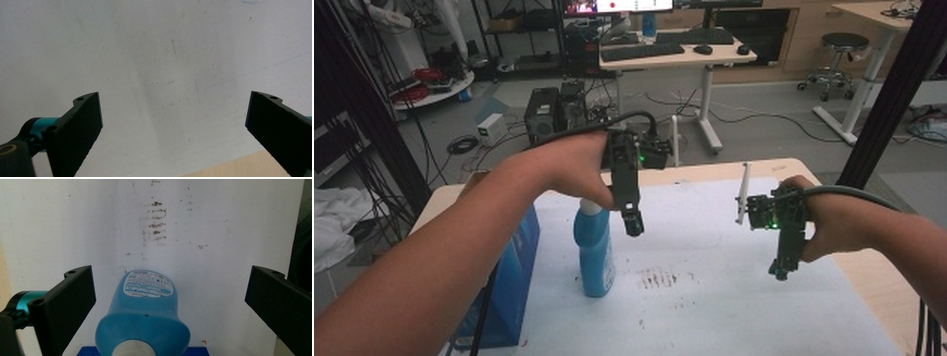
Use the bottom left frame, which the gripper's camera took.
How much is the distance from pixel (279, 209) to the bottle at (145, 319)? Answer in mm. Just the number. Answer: 293
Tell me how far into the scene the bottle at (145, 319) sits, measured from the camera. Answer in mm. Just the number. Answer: 125
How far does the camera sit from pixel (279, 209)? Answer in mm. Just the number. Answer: 266
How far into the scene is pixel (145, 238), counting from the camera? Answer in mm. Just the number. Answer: 272
